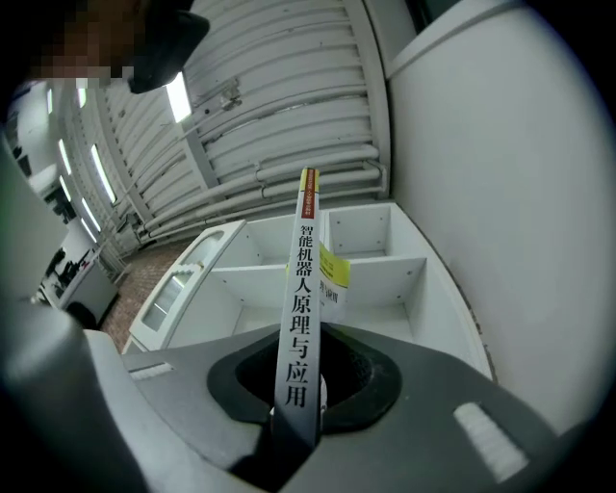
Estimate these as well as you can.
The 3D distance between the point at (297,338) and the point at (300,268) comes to 4 centimetres.
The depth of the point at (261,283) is 46 centimetres.
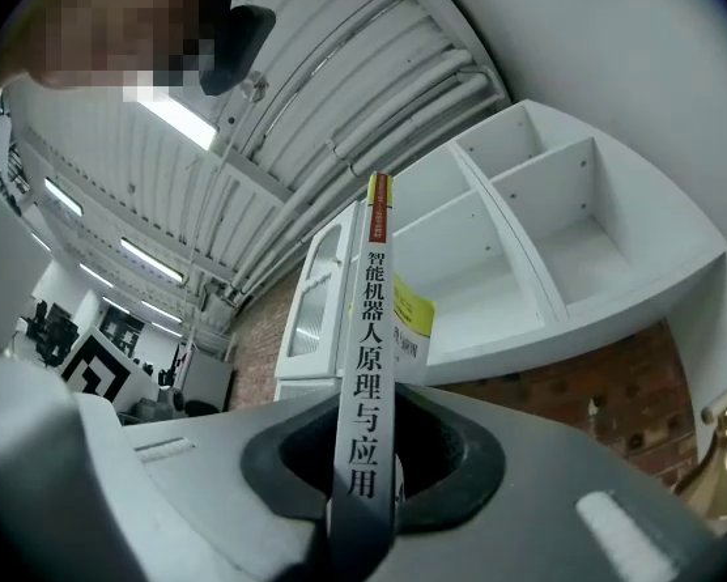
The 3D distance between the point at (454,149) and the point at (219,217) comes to 268 centimetres.
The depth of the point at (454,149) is 47 centimetres.
